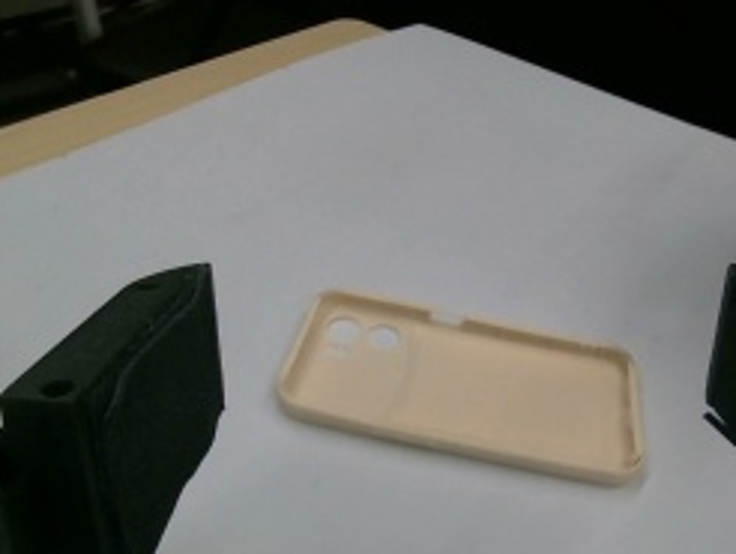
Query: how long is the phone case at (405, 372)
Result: approx. 17.1 centimetres
